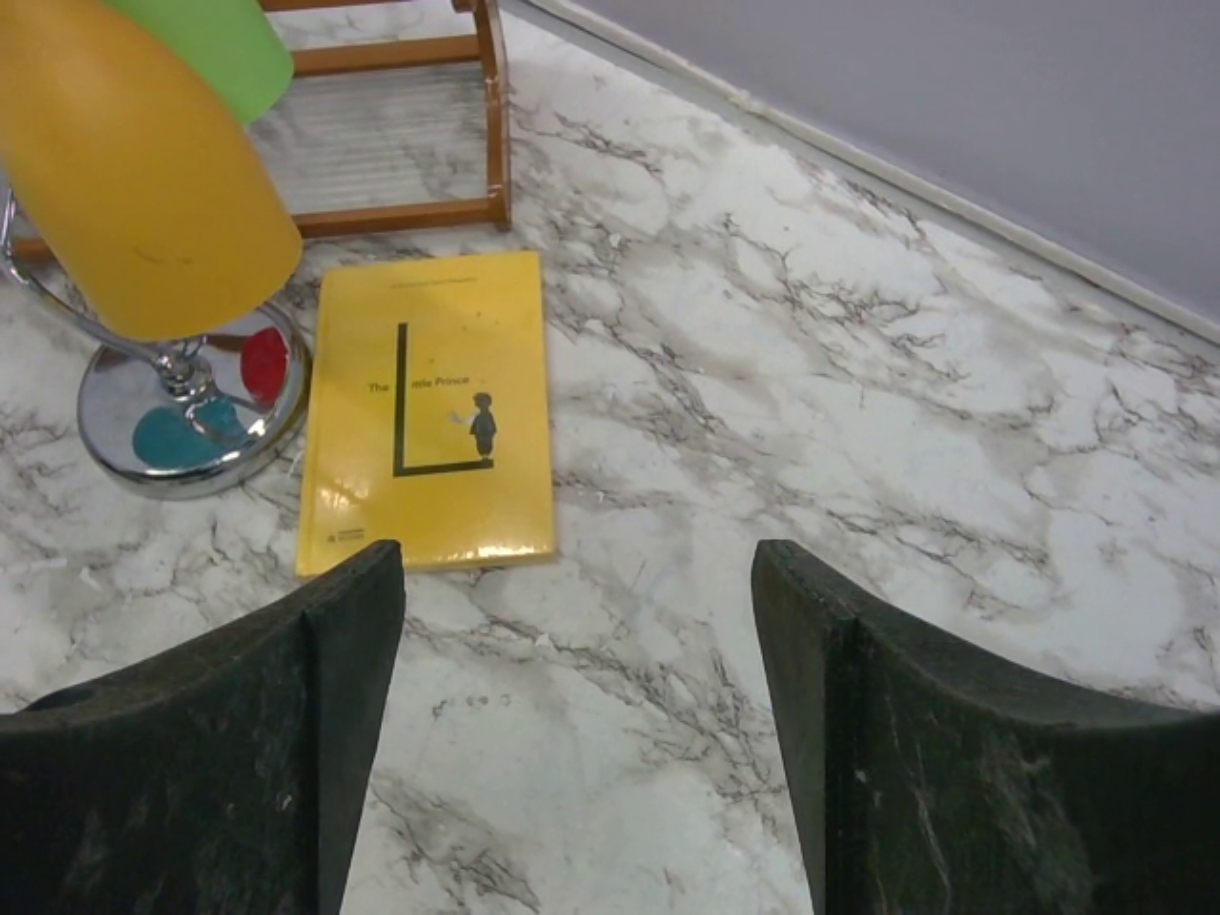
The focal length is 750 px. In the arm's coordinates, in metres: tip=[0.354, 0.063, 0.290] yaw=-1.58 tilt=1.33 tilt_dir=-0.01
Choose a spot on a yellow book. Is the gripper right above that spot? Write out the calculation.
Yellow book: at (429, 429)
Where the gripper would land: (610, 722)
Gap right in the picture ≈ -0.107 m
Gap up in the picture ≈ 0.169 m
Picture right, in the arm's axes = (cos(yaw), sin(yaw)) = (cos(-1.58), sin(-1.58)) = (-0.009, -1.000)
Picture up, in the arm's axes = (-sin(yaw), cos(yaw)) = (1.000, -0.009)
Move = gap right * picture right + gap up * picture up = -0.107 * (-0.009, -1.000) + 0.169 * (1.000, -0.009) = (0.170, 0.105) m
Target = tip + move = (0.354, 0.063) + (0.170, 0.105) = (0.524, 0.168) m
Length of the move = sqrt(0.170^2 + 0.105^2) = 0.200 m
Lined up (within 0.02 m)? 0.200 >= 0.02, so no
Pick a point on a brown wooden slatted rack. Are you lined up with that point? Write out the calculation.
Brown wooden slatted rack: at (416, 218)
Where the gripper would land: (610, 722)
Gap right in the picture ≈ -0.128 m
Gap up in the picture ≈ 0.331 m
Picture right, in the arm's axes = (cos(yaw), sin(yaw)) = (cos(-1.58), sin(-1.58)) = (-0.009, -1.000)
Picture up, in the arm's axes = (-sin(yaw), cos(yaw)) = (1.000, -0.009)
Move = gap right * picture right + gap up * picture up = -0.128 * (-0.009, -1.000) + 0.331 * (1.000, -0.009) = (0.332, 0.125) m
Target = tip + move = (0.354, 0.063) + (0.332, 0.125) = (0.686, 0.188) m
Length of the move = sqrt(0.332^2 + 0.125^2) = 0.355 m
Lined up (within 0.02 m)? 0.355 >= 0.02, so no
